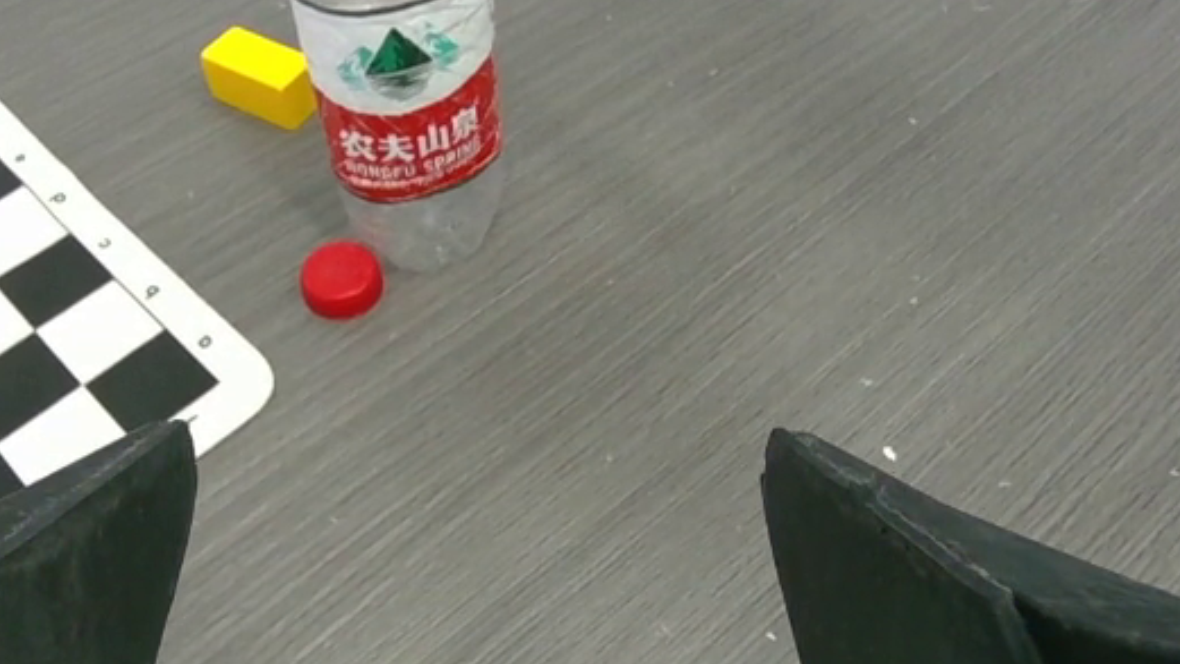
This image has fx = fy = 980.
Input: How wide do my fingers need to spread to hold the red cap near <343, 282>, in centimeters? Tell me briefly.
Output: Measured across, the red cap near <343, 282> comes to 3.2 centimeters.
Input: Depth reading at the red cap near <343, 282>, in centimeters? Tell me briefly.
Output: In camera coordinates, the red cap near <343, 282> has a depth of 37.9 centimeters.
